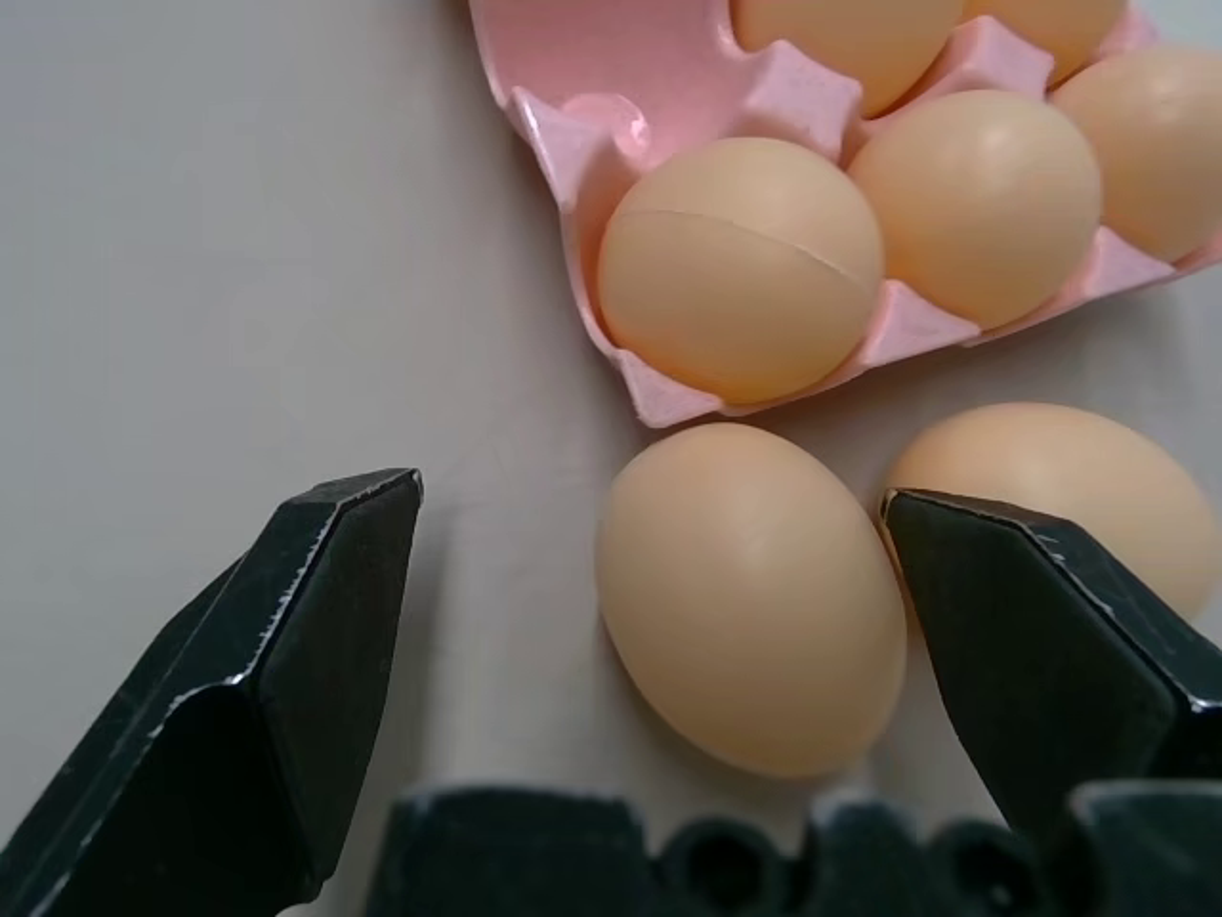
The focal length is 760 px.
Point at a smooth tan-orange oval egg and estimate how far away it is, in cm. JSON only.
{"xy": [749, 591], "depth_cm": 8.6}
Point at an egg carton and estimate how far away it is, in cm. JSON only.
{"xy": [613, 86], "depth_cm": 13.6}
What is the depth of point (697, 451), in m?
0.099
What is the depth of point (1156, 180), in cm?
12.7
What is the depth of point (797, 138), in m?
0.123
